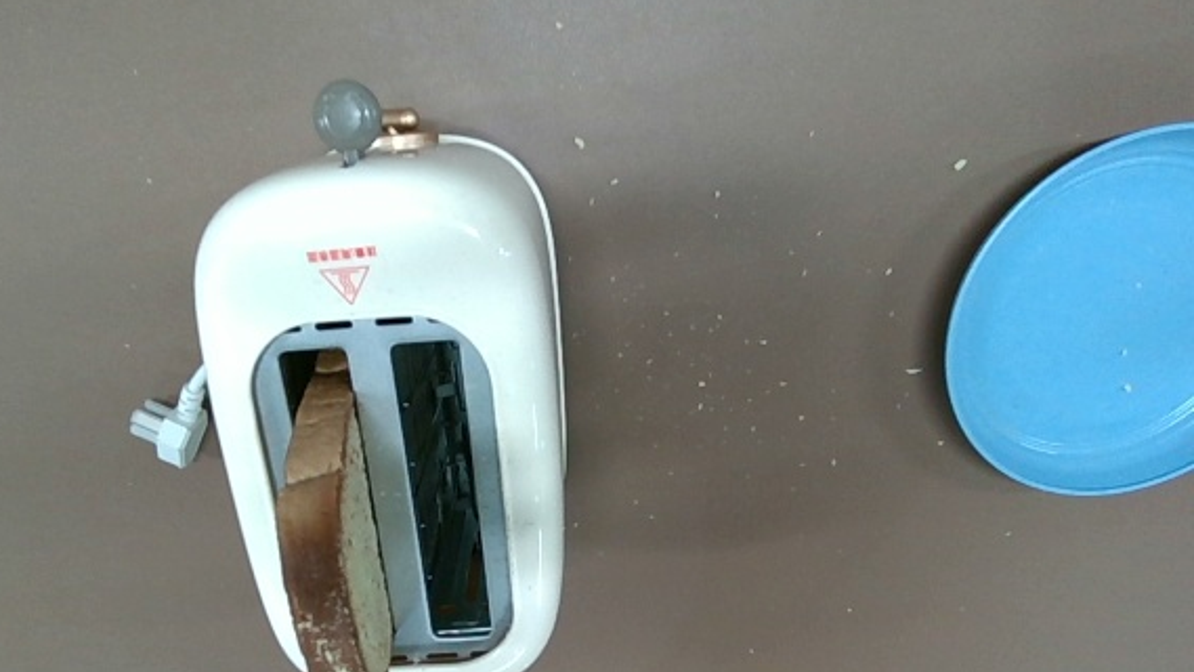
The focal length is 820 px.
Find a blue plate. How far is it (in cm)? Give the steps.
Location: (1090, 320)
Endpoints: (1069, 162), (1069, 494)
Size in pixels = 494 - 162 = 332 px
Real size ≈ 18.5 cm
Distance = focal length · real size / size in pixels = 820 · 18.5 / 332 = 45.7 cm
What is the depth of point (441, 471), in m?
0.339
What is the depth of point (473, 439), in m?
0.307
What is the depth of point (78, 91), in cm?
40.8
